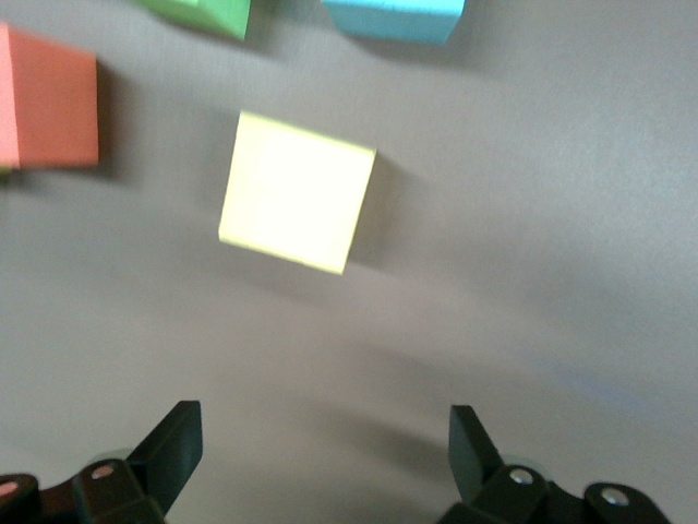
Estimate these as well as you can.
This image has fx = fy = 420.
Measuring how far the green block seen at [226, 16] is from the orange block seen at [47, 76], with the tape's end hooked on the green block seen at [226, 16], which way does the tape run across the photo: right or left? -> left
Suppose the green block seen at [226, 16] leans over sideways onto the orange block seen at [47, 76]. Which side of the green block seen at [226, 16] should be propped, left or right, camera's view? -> left
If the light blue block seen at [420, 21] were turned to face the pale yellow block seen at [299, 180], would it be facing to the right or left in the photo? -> left
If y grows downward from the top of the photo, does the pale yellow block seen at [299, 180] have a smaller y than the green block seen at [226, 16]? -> no
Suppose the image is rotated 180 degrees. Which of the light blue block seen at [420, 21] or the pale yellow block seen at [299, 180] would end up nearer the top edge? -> the pale yellow block
